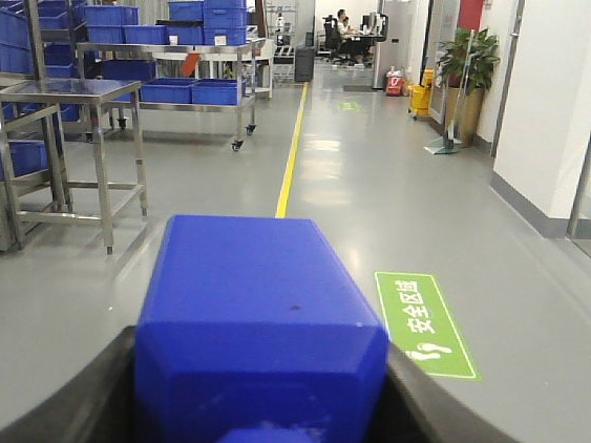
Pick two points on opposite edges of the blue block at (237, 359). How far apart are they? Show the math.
Physical span ~ 4.4 cm
Endpoints: (134, 359), (386, 359)
Span in pixels = 386 - 134 = 252 px
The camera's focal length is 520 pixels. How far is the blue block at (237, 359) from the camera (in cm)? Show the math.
Depth = focal length * physical span / span in pixels = 520 * 4.4 / 252 = 9.1 cm
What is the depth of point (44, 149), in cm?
302.5
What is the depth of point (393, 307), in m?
2.14
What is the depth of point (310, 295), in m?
0.10
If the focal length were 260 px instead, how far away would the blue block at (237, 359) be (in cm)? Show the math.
Depth = focal length * physical span / span in pixels = 260 * 4.4 / 252 = 4.5 cm
